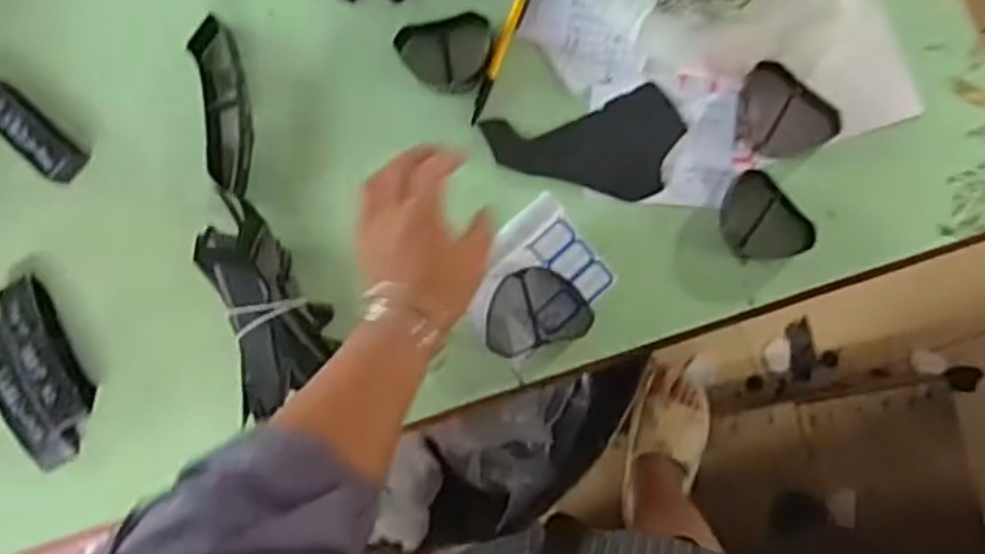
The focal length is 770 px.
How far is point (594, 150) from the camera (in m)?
0.681
